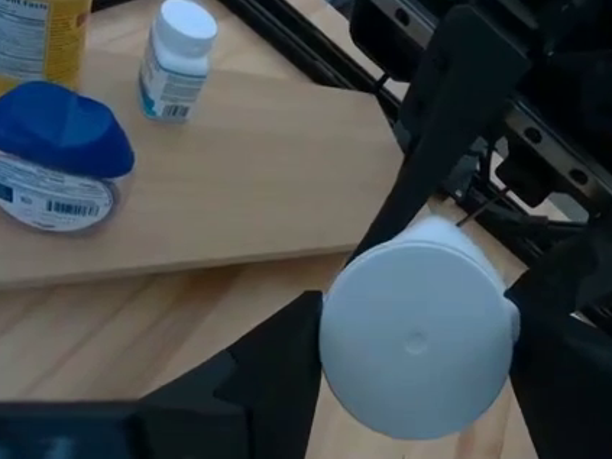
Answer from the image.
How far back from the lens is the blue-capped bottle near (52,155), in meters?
0.229 meters
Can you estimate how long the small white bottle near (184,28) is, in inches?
3.6 inches
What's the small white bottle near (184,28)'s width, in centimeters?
4.5 centimeters
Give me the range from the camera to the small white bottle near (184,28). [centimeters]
31.8 centimeters
